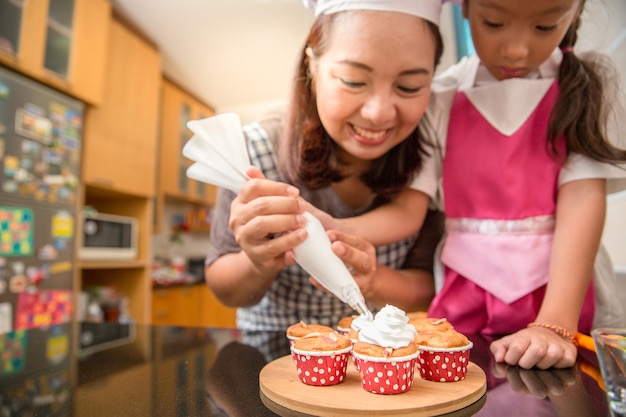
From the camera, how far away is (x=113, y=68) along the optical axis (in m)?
2.25

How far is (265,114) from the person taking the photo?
0.66 meters

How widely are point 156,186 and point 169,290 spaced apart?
2.19ft

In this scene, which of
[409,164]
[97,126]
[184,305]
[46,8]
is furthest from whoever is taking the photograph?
[184,305]

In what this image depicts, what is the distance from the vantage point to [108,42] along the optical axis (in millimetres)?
2127

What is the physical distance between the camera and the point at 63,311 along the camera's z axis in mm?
1803

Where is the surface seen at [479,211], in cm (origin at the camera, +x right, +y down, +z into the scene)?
(23, 0, 61)

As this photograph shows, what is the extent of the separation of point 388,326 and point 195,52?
0.96m

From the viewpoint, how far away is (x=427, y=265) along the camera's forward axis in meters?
0.75

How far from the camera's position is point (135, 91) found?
2385 millimetres

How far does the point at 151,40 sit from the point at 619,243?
1535mm

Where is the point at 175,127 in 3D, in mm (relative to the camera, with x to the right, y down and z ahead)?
(-763, -449, 2426)

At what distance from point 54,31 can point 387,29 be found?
6.24 ft

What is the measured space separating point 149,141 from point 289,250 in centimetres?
223

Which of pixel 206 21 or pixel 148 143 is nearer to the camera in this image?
pixel 206 21

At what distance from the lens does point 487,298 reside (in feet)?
2.02

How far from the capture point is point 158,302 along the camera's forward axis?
8.78 feet

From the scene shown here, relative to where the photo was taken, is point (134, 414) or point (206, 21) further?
point (206, 21)

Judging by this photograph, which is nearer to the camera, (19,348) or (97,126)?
(19,348)

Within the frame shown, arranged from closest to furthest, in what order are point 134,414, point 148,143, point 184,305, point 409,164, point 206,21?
1. point 134,414
2. point 409,164
3. point 206,21
4. point 148,143
5. point 184,305

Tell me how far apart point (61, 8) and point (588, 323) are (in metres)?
2.18

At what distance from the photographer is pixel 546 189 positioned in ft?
1.91

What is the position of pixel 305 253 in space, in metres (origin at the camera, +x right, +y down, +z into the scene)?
(-0.01, 0.05, 0.49)
